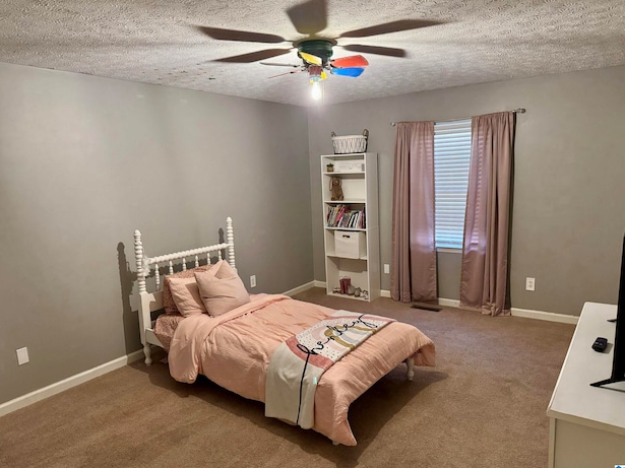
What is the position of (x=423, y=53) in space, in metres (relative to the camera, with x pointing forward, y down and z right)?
(3.16, -1.30, 0.80)

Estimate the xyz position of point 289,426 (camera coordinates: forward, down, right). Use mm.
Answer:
(2813, 1228, -148)

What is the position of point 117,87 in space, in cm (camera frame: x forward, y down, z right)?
(366, -122, -162)

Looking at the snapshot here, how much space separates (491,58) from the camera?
3.38 m

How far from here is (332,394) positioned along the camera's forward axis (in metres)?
2.50

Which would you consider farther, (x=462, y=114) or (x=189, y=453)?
(x=462, y=114)

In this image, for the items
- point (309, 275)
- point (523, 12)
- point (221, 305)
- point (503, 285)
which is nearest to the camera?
point (523, 12)

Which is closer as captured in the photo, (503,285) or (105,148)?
(105,148)

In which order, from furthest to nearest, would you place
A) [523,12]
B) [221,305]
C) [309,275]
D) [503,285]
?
[309,275], [503,285], [221,305], [523,12]

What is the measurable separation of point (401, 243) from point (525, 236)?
4.25 ft

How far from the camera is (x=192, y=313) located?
3.57 meters

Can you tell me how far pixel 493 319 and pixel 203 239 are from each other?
3.06 meters

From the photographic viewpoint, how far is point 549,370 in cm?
340

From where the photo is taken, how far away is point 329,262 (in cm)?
554

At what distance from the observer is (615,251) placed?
4016mm

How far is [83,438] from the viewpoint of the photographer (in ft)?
9.15

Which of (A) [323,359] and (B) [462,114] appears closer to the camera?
(A) [323,359]

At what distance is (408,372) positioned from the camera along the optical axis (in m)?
3.30

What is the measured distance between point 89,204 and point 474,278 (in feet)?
12.3

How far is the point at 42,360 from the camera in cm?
330

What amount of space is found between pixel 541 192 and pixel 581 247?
24.9 inches

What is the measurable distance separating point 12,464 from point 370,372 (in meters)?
2.16

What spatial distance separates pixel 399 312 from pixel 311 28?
126 inches
